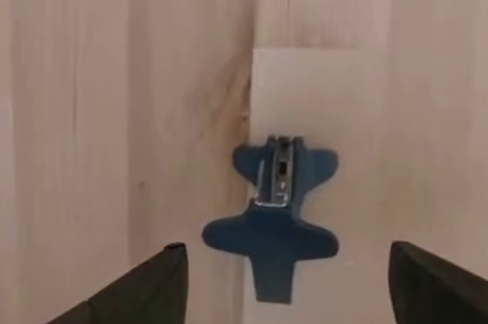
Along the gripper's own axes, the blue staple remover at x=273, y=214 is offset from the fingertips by 0.4 cm to the left, 0.7 cm up and 1.1 cm forward.
